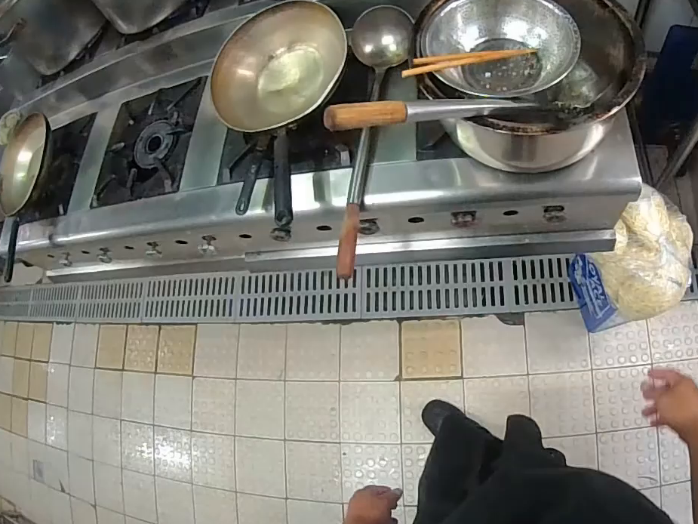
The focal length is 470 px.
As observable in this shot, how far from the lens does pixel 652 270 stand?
0.86 m

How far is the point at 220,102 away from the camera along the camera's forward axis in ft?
2.76

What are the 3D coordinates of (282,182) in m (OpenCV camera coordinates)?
(-0.109, -0.123, 0.725)

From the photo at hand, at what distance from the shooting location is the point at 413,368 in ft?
4.68

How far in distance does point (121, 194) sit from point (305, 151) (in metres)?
0.50

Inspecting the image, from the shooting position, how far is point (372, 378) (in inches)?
57.17

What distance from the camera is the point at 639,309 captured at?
0.90 meters

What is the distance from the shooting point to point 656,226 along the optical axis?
0.88 m

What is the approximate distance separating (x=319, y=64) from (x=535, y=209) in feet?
1.63

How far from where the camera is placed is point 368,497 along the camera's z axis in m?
0.61

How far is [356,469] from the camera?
4.567ft

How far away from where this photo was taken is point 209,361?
64.83 inches

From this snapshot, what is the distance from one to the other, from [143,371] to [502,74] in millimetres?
1686

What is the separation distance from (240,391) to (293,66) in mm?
1135

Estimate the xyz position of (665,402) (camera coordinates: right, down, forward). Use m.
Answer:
(0.416, 0.198, 0.502)

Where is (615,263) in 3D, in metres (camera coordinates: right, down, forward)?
(0.596, 0.002, 0.927)
